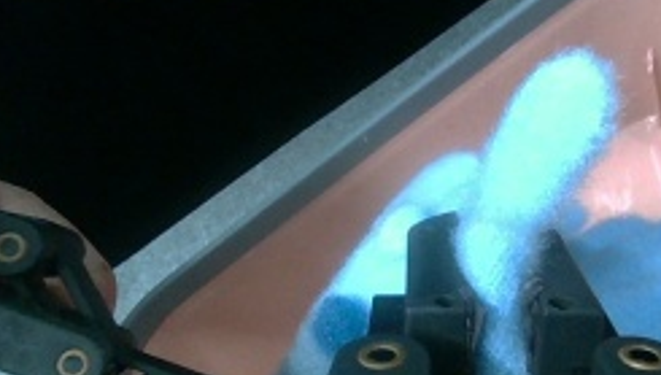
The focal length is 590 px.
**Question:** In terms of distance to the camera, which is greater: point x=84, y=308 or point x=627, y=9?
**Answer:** point x=627, y=9

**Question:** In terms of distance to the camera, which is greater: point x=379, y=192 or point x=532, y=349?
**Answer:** point x=379, y=192

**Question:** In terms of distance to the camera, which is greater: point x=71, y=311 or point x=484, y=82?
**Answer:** point x=484, y=82

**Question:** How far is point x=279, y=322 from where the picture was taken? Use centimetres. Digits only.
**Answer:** 25.8

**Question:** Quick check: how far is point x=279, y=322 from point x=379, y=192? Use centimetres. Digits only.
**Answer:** 7.3

